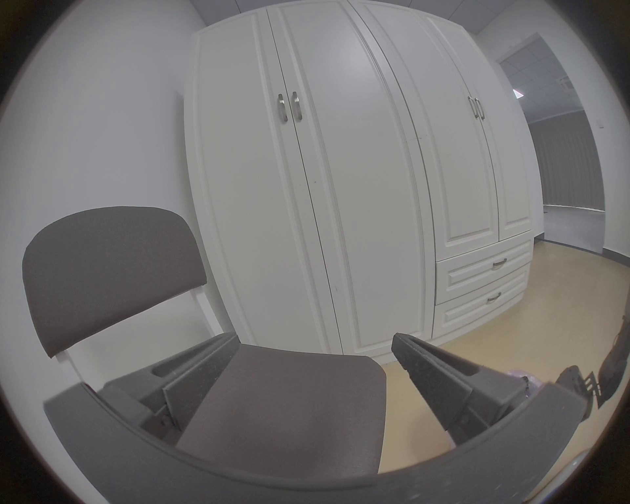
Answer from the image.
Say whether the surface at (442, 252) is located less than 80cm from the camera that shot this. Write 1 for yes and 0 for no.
1
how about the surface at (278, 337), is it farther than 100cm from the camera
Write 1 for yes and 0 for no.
0
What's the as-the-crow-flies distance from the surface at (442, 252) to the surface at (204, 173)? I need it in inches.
34.8in
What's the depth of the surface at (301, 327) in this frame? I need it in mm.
593mm
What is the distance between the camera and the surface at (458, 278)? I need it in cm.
55.4cm
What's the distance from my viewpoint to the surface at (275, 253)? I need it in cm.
53.4cm
